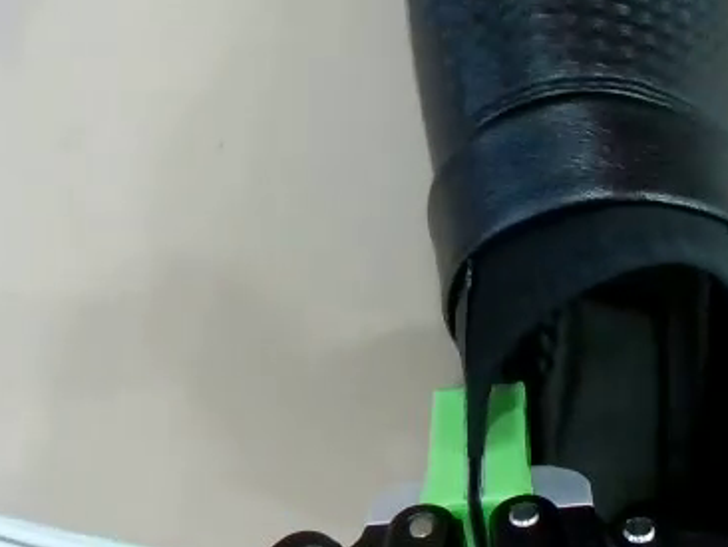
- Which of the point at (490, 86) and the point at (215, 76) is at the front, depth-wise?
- The point at (490, 86).
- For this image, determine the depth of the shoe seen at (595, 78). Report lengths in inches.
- 5.0 inches.
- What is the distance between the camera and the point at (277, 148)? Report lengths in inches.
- 8.4 inches.
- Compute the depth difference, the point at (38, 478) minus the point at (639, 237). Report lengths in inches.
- 5.9 inches.
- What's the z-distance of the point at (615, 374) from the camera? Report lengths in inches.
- 5.4 inches.
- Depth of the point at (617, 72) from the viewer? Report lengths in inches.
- 5.0 inches.
